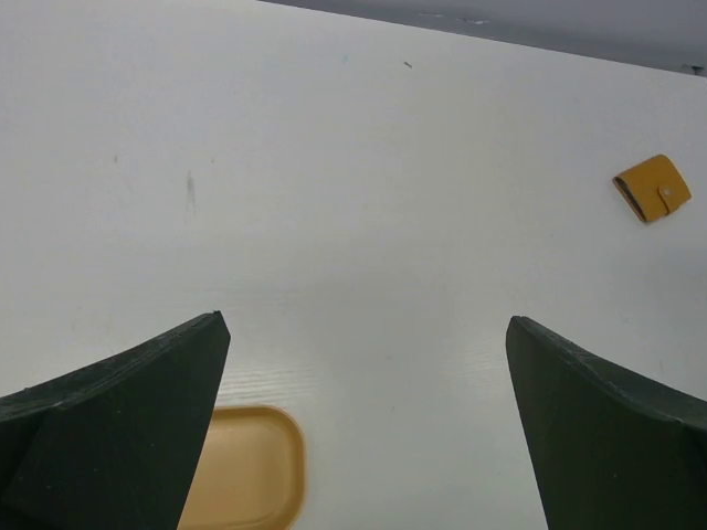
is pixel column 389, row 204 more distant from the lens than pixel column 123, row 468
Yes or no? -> yes
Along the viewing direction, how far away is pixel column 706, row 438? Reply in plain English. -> Pixel column 706, row 438 sits 5.5 centimetres from the camera.
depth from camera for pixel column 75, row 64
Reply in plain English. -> From where the picture was taken, pixel column 75, row 64 is about 50.9 centimetres away.
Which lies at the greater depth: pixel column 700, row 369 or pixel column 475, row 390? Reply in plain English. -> Ranking pixel column 700, row 369 and pixel column 475, row 390 by depth, the farther comes out as pixel column 700, row 369.
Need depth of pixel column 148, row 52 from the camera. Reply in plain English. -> From where the picture was taken, pixel column 148, row 52 is about 53.6 centimetres away.
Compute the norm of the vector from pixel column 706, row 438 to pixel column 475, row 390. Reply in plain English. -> Pixel column 706, row 438 and pixel column 475, row 390 sit about 44.9 centimetres from each other.
